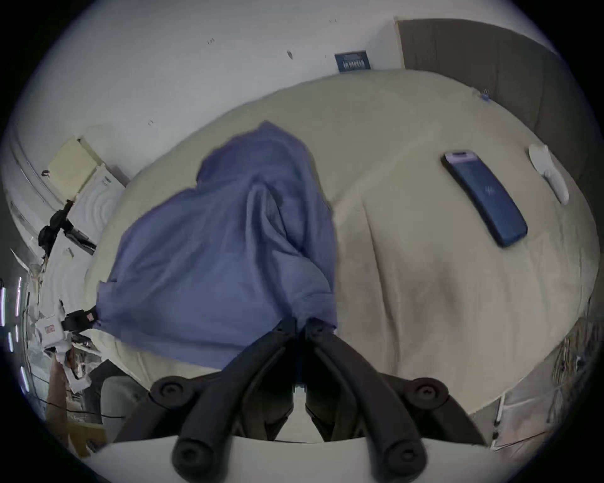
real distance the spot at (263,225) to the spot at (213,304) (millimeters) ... 111
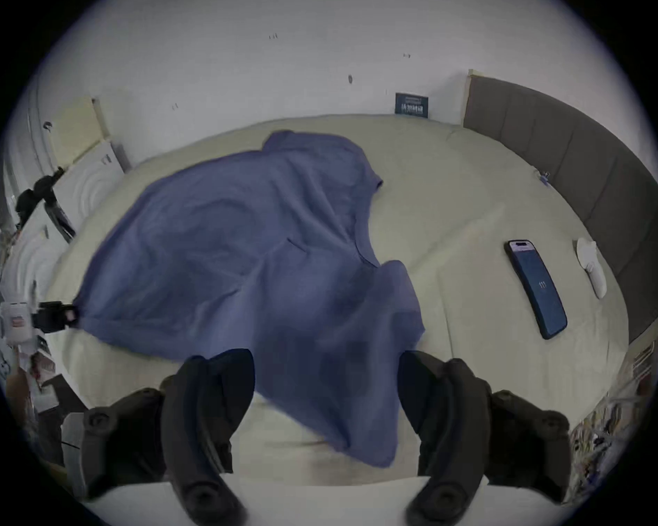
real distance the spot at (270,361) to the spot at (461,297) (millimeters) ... 201
